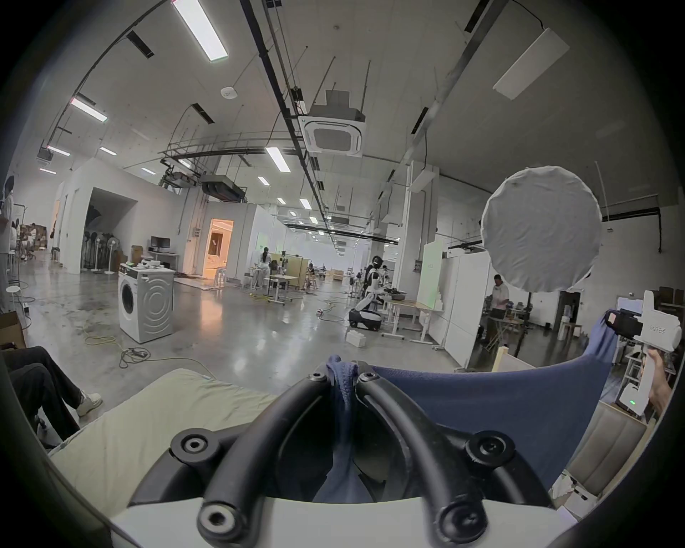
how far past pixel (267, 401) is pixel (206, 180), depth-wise 431 centimeters
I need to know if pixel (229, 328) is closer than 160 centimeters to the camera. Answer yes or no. No
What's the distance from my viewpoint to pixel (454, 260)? 352 centimeters
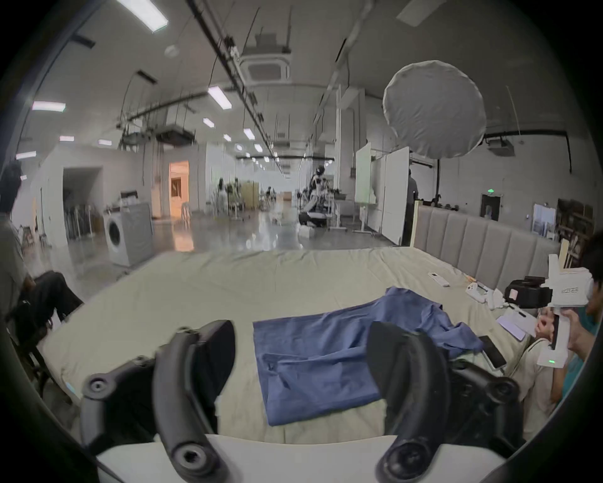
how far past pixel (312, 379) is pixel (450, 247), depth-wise 57 centimeters
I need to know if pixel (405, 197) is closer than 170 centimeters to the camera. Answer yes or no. No
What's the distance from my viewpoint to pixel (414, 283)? 78 centimeters
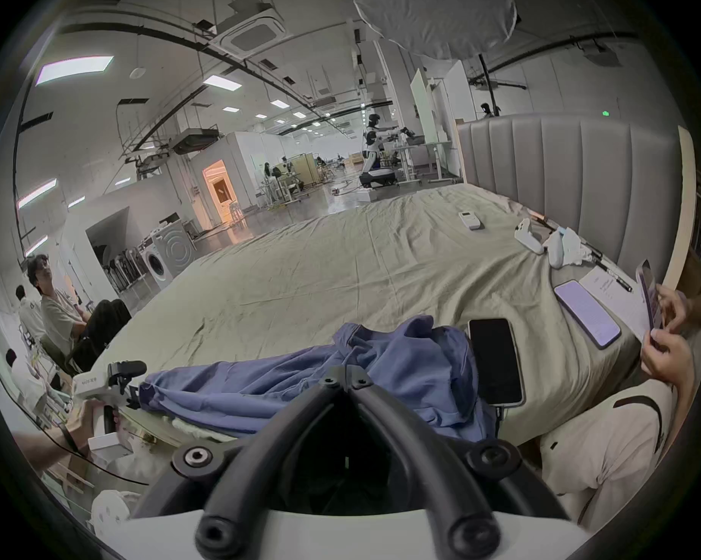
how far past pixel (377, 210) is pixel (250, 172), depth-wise 499 centimeters
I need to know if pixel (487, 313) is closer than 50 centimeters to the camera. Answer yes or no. Yes
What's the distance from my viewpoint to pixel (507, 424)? 17 centimeters
